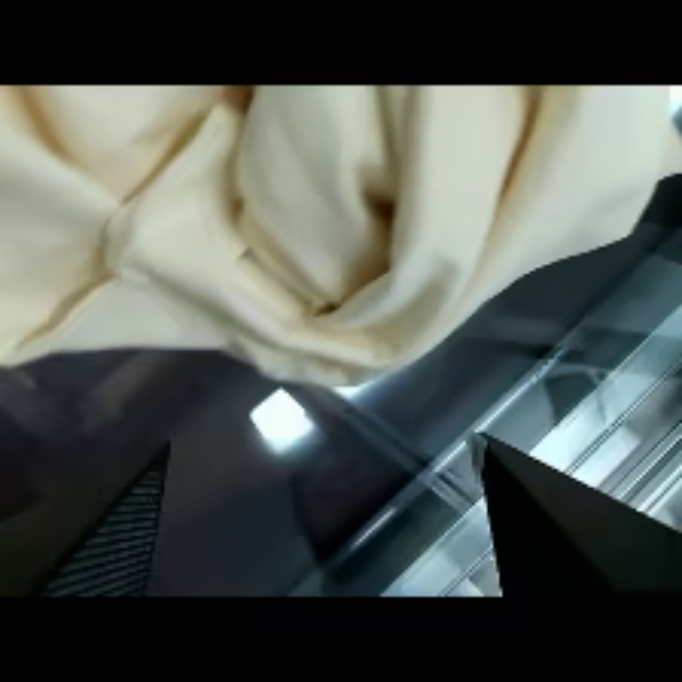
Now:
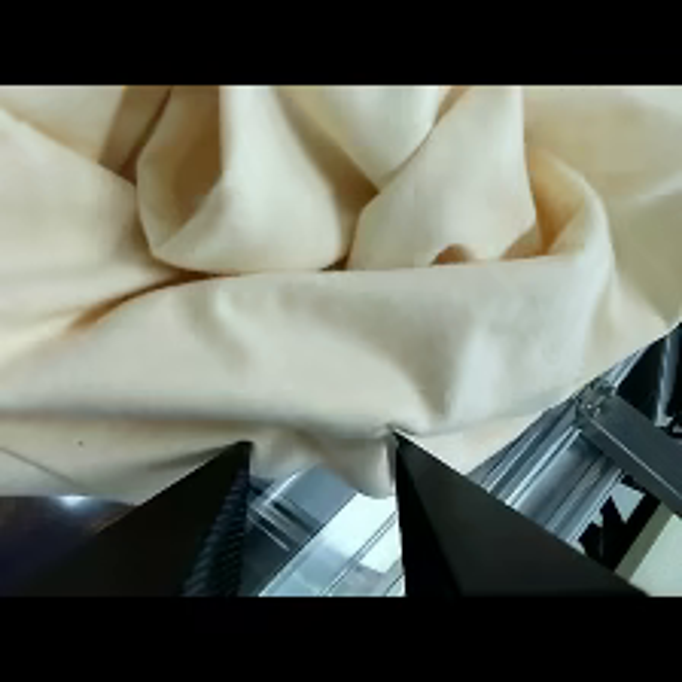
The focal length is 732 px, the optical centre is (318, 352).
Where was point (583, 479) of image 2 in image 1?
out of view
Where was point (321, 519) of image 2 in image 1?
[466, 503]
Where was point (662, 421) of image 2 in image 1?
out of view
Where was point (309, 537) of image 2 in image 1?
[456, 519]
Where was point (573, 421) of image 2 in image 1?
out of view
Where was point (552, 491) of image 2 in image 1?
out of view
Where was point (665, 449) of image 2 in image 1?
out of view
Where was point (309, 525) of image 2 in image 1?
[455, 509]
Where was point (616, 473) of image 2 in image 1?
out of view
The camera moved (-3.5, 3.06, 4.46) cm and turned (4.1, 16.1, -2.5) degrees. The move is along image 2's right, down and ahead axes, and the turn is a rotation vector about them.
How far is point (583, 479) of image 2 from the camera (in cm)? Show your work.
In image 1: out of view, so can't triangulate
Depth: about 57.2 cm
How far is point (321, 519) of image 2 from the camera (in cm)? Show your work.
In image 1: (466, 503)
Lens distortion: small
Without the rotation = (466, 503) rotated by (-4.1, -16.1, 2.5) degrees = (251, 558)
Parallax in x = 251 - 321 = -70 px
Pixels from centre = 251 - 318 = -67 px
Depth = (focal length * move right - pixels from centre * move ahead) / parallax = (732 * (-3.5) - (-67) * 4.46) / (-70) = (-2562 - (-298.82)) / (-70) = -2263.18 / (-70) = 32.3 cm
